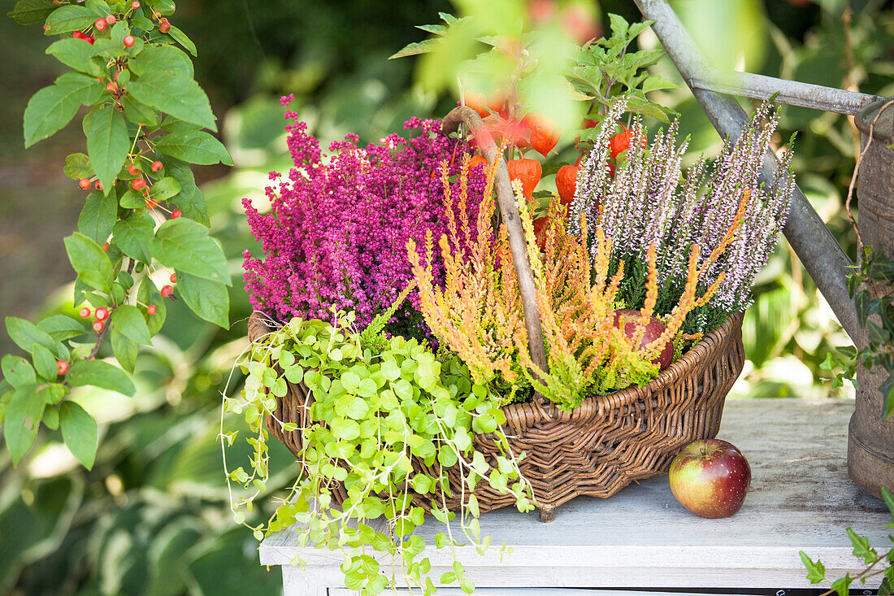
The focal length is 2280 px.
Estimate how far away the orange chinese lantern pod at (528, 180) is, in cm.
220.4
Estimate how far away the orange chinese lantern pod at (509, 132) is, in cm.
221.7
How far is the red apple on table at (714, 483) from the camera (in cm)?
211.8
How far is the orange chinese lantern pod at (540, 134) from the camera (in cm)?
221.9
